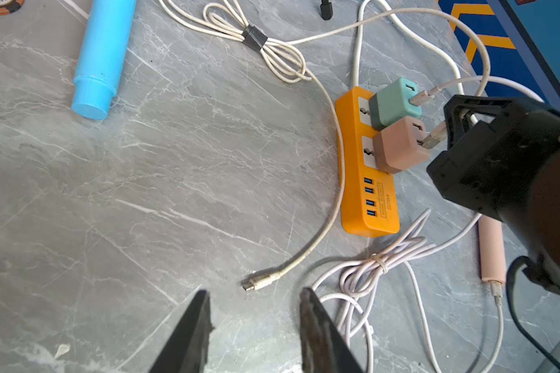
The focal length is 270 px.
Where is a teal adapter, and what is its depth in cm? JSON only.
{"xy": [392, 107], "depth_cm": 29.0}
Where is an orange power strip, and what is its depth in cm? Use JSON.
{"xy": [370, 210], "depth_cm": 27.0}
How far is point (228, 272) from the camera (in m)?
0.224
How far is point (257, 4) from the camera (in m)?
0.354
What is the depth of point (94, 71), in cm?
20.7
